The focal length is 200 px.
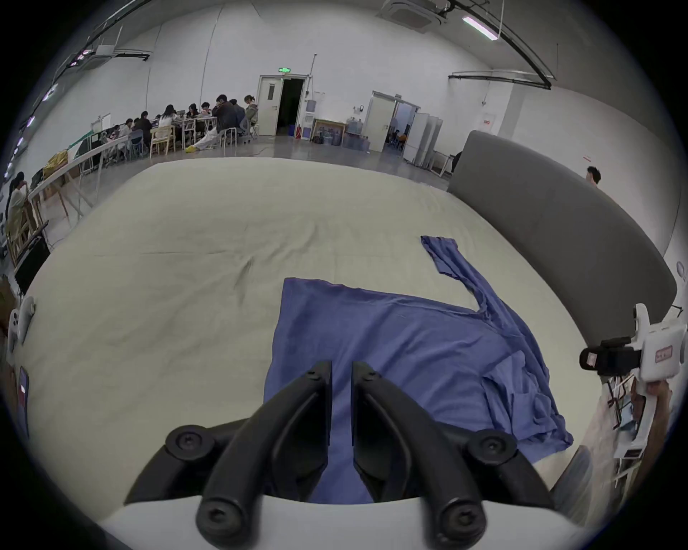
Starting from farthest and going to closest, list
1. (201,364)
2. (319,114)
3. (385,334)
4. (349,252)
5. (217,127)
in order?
(319,114) → (217,127) → (349,252) → (385,334) → (201,364)

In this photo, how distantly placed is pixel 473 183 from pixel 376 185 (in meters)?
0.673

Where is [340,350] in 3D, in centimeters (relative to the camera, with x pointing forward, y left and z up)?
(25.3, 0.5, -9.7)

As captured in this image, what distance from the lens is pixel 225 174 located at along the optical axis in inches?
26.31

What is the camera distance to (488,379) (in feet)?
0.813

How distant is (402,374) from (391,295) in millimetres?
139

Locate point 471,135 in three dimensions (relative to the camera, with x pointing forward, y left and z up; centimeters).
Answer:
(93.5, -81.6, 90.9)

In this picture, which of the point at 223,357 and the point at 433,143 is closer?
the point at 223,357

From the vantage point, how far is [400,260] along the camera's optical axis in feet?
1.453

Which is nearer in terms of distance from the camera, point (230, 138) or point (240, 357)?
point (240, 357)

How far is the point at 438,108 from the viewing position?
5.081 m

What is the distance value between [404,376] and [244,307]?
0.795 ft

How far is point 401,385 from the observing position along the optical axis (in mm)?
231

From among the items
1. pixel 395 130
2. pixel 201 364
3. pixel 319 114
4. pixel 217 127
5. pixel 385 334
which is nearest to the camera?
pixel 201 364

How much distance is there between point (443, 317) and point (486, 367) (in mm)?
121

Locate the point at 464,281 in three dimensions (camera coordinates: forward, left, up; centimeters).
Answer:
(43.2, -28.7, -1.3)

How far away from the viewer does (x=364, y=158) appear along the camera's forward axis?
4473mm

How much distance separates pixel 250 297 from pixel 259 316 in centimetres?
3.9

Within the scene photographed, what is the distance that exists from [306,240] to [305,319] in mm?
203

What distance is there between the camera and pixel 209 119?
2.694m

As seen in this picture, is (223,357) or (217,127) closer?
(223,357)

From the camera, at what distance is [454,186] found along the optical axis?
3.797 feet

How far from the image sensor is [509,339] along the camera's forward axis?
0.316 m
